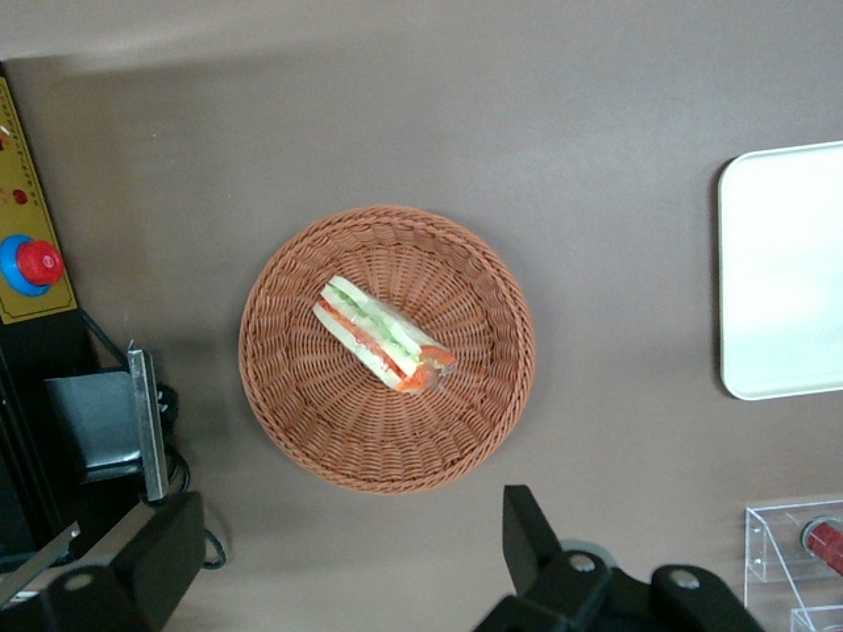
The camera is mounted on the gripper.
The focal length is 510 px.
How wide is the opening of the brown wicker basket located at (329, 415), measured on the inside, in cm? 27.4
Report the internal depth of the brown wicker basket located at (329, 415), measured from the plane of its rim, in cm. 4.8
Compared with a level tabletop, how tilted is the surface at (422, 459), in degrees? 57
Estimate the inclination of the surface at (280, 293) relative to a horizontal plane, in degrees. 62
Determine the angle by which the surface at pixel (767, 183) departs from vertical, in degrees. 89
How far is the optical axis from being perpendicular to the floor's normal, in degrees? 80
